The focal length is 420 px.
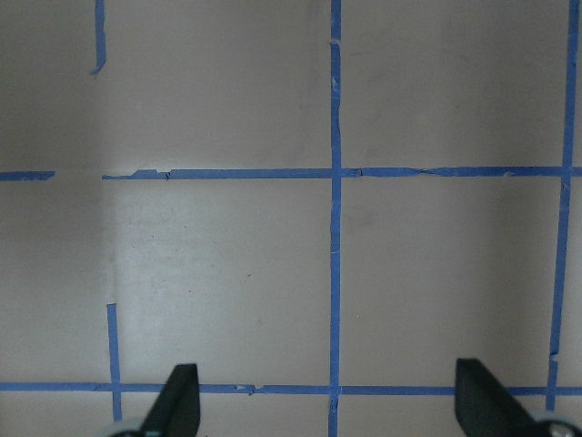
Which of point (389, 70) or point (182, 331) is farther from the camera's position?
point (182, 331)

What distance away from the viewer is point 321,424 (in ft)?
1.566

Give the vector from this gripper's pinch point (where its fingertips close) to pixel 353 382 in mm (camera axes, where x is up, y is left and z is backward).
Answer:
(-125, -55, -310)

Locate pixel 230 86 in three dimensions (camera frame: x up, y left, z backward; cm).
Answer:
(13.7, 6.5, -43.9)

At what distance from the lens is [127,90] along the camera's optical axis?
44.3 cm

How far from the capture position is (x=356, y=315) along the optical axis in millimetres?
462

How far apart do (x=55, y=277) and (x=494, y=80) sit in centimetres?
51.2

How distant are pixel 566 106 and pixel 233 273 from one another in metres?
0.387

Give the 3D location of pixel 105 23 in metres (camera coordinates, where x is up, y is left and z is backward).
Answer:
(0.202, 0.194, -0.436)

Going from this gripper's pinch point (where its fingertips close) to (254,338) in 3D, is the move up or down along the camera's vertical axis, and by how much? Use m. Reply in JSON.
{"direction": "down", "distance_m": 0.075}

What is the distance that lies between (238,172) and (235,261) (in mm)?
97

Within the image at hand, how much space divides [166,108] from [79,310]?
0.800ft

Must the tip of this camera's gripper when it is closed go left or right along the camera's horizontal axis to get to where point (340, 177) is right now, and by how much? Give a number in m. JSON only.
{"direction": "right", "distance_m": 0.038}

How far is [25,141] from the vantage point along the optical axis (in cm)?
45.2

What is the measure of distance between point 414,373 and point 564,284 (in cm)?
18.7

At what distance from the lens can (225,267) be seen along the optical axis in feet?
1.512

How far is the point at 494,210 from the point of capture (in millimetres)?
445

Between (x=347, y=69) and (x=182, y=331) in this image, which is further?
(x=182, y=331)

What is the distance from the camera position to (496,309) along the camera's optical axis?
0.457 metres

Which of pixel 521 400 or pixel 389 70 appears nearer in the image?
pixel 389 70

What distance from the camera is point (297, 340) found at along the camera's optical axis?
18.40 inches

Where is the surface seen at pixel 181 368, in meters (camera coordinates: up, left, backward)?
(-0.050, 0.037, -0.142)

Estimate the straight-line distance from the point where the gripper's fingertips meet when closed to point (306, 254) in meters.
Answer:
0.297

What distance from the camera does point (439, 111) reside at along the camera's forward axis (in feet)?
1.429

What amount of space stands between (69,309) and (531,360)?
0.513m
